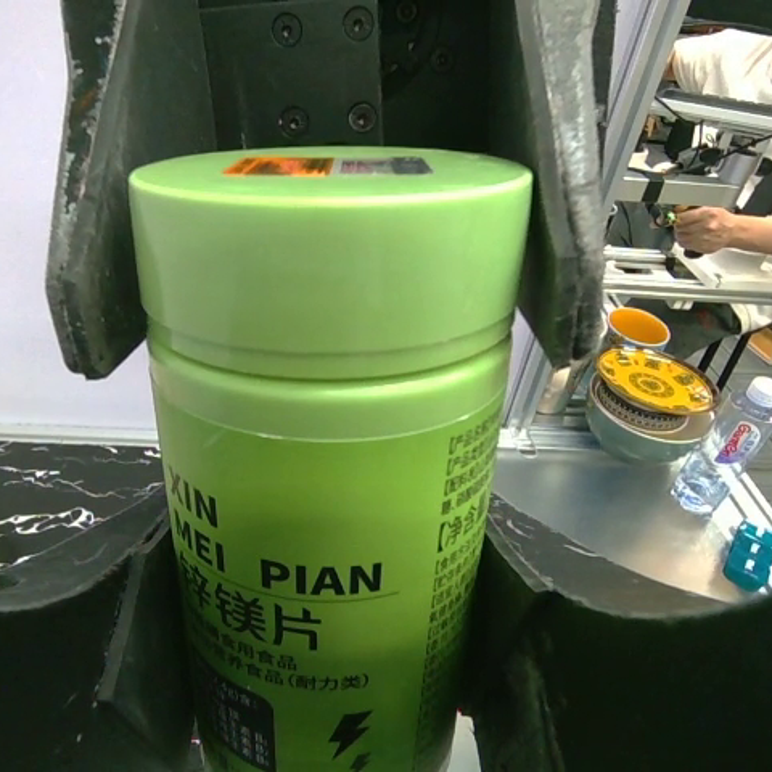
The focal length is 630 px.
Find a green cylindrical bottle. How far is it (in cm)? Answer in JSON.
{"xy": [327, 288], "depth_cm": 6.4}
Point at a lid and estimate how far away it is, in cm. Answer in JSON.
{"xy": [657, 381], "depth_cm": 79.2}
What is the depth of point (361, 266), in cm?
6.3
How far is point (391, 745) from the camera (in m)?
0.098
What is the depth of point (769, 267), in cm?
118.8
